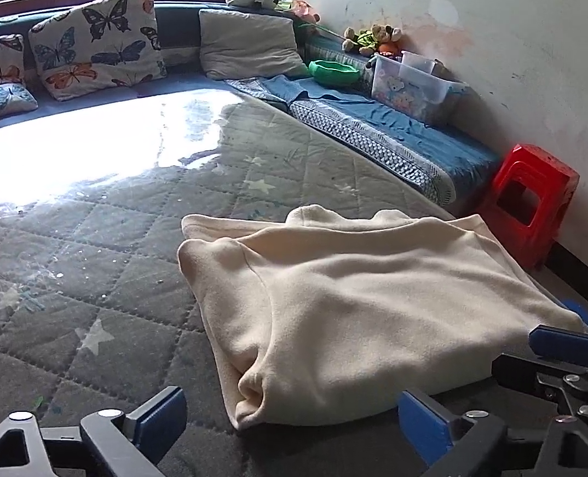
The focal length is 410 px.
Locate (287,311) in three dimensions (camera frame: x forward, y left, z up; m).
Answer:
(0.204, 0.003, -0.037)

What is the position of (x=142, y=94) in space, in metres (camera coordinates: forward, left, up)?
(1.553, 0.627, 0.619)

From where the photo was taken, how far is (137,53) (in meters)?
1.669

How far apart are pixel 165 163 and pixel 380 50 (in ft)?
6.657

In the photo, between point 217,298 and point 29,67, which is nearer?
point 217,298

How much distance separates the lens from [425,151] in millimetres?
1534

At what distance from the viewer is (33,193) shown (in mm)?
308

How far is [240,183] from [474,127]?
189.1 cm

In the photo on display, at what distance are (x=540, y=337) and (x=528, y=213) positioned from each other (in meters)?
1.613

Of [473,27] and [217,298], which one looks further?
[473,27]

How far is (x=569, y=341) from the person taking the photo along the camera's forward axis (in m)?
0.194

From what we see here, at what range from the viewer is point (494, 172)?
1.657 metres

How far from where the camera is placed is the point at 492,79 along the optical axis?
1.756 m

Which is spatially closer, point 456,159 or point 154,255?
point 154,255

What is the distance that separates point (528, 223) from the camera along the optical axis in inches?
60.94

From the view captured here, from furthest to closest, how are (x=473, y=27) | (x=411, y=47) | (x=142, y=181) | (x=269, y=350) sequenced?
1. (x=411, y=47)
2. (x=473, y=27)
3. (x=142, y=181)
4. (x=269, y=350)

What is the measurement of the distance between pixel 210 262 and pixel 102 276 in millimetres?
82

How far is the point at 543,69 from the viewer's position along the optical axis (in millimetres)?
1535

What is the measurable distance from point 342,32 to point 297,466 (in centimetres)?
264.7

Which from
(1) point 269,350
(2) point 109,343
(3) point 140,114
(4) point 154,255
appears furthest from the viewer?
(3) point 140,114

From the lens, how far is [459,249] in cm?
32.6

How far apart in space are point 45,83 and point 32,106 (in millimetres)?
223

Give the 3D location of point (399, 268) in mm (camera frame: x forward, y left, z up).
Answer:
(288, -76, -21)
